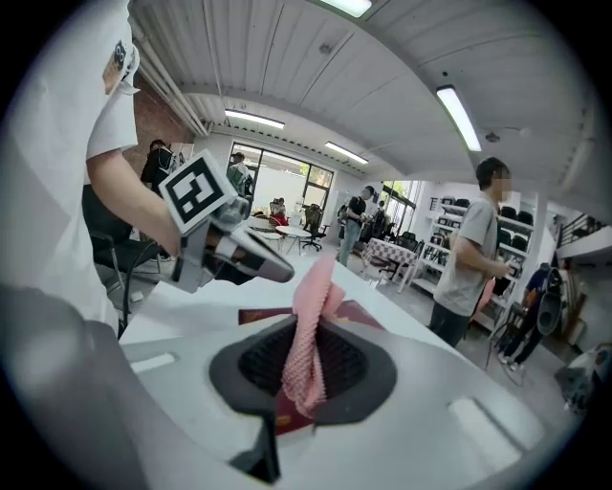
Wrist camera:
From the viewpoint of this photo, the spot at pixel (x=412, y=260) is 2.18 m away.
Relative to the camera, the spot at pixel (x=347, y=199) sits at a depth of 4.90 m.
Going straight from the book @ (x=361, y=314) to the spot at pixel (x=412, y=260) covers 2.62 m.
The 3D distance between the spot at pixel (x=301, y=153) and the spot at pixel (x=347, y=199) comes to 2.20 m.
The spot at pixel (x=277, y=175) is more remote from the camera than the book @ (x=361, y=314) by 4.22 m.
